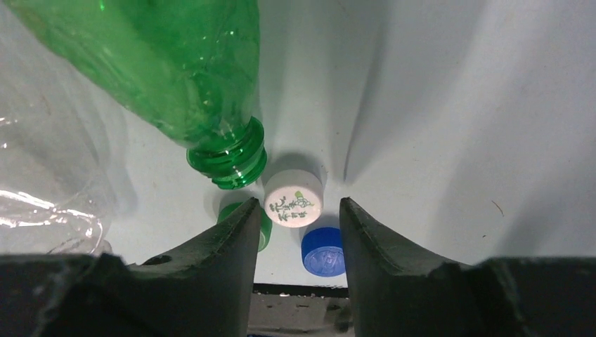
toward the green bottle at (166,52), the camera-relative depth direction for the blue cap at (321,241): closer
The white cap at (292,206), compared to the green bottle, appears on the right side in the image.
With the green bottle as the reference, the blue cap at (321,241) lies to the right in the picture.
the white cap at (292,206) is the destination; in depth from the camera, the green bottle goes farther
